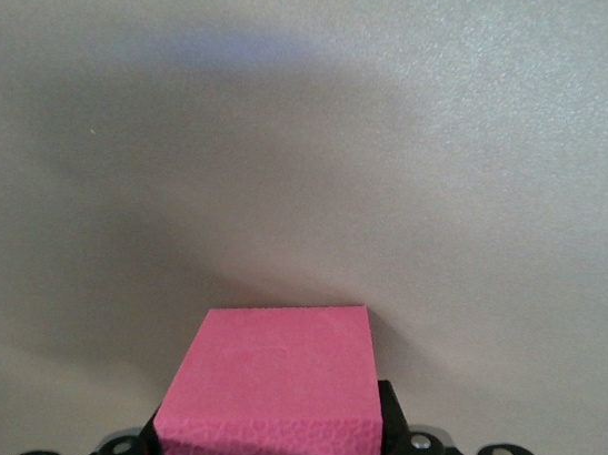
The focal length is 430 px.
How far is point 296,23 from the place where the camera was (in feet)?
0.434

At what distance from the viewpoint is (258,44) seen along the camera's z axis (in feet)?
0.443

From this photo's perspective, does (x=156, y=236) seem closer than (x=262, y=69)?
No

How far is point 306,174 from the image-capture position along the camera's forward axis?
147 millimetres

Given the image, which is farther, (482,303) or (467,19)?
(482,303)

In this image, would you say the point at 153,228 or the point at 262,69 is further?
the point at 153,228

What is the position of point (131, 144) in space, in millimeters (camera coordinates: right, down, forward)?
(-59, -28, 149)

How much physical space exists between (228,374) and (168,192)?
0.067 m

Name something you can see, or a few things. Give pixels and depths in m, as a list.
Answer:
- red cube [273, 401]: 0.116 m

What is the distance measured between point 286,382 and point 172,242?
69 millimetres

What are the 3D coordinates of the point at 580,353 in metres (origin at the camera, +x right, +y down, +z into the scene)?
(0.106, 0.048, 0.160)

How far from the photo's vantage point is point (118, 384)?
0.184m

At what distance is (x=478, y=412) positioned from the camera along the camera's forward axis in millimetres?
173

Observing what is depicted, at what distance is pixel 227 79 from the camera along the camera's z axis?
5.48 inches

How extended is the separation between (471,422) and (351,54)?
0.151 m

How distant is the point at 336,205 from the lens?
0.491ft

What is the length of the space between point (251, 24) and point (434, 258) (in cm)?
9.8

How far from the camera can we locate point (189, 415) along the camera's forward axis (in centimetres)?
11.3
